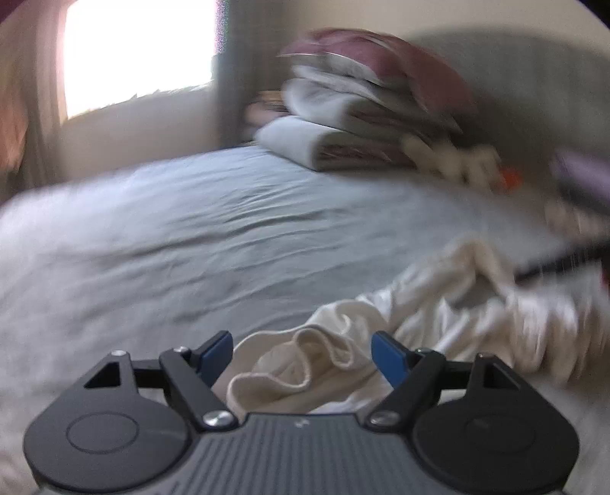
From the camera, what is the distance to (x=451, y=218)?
496 mm

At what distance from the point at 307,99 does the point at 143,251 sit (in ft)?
2.92

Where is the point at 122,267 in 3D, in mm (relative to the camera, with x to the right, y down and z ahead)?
(-259, -1, 355)

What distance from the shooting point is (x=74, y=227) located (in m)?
0.52

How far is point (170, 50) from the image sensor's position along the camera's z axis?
1772 mm

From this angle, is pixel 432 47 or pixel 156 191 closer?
pixel 156 191

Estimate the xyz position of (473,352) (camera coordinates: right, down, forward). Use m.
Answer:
(0.144, 0.071, 0.200)

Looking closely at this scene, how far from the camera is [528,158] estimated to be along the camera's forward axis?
0.71m

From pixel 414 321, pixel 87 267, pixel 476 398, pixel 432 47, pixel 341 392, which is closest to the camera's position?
pixel 476 398

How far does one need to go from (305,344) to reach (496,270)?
25.9 centimetres

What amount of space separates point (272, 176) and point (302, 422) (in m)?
0.78

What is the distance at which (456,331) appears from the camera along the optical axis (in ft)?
0.70

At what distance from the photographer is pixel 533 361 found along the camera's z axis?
179mm

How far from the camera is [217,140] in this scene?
85.20 inches

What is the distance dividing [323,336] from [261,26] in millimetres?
2749

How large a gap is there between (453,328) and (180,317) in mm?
258

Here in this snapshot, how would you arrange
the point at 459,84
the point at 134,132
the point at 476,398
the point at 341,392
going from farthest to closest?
the point at 134,132
the point at 459,84
the point at 341,392
the point at 476,398

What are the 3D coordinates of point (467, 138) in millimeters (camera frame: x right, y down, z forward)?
(659, -512, 902)

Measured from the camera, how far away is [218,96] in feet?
6.39

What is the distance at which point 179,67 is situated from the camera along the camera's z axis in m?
1.90

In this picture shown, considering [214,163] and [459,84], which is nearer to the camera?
[459,84]

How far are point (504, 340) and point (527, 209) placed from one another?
0.57 meters
